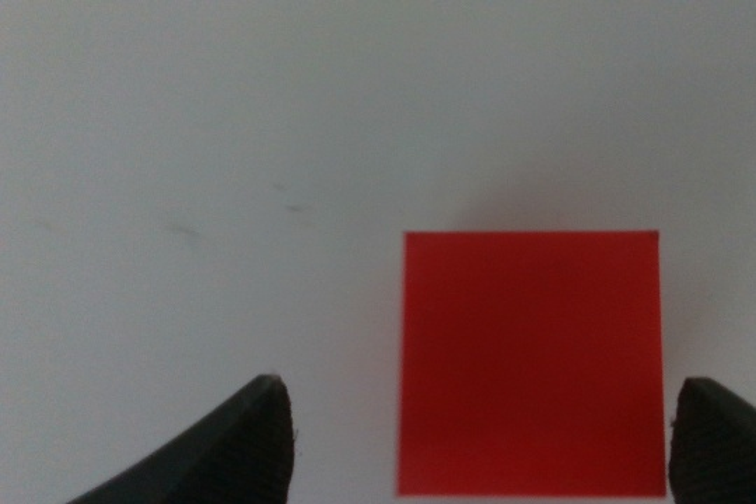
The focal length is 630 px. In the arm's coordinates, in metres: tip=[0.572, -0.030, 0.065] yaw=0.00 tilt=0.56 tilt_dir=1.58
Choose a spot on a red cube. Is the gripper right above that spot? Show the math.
Red cube: pixel (529, 360)
Where the gripper would land: (477, 425)
Error right in the image ≈ 0.010 m
Error up in the image ≈ 0.012 m
Image right, in the arm's axes = (cos(yaw), sin(yaw)) = (cos(0.00), sin(0.00)) = (1.000, 0.000)
Image up, in the arm's axes = (-sin(yaw), cos(yaw)) = (0.000, 1.000)
Move = error right × image right + error up × image up = 0.010 × (1.000, 0.000) + 0.012 × (0.000, 1.000) = (0.010, 0.012) m
New position = tip + move = (0.572, -0.030) + (0.010, 0.012) = (0.582, -0.018) m
Distance to move = √(0.010² + 0.012²) = 0.016 m
Lined up (within 0.02 m)? 0.016 < 0.02, so yes
